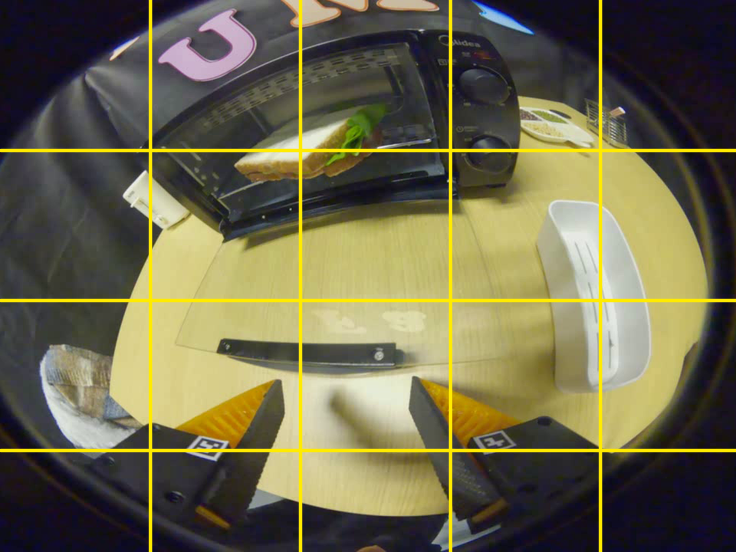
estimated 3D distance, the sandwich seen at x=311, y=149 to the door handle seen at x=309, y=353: 17.0cm.
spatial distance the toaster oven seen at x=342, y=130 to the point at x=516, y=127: 13.9cm.
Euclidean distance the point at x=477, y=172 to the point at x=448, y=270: 10.3cm.
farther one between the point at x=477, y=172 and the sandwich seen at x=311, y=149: The point at x=477, y=172.
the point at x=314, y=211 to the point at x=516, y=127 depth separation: 11.2cm.
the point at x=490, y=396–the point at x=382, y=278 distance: 14.2cm.
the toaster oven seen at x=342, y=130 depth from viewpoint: 16.5cm.
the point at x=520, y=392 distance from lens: 13.7cm.
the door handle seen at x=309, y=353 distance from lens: 17.3cm.
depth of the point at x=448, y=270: 20.5cm.
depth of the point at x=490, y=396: 14.4cm.
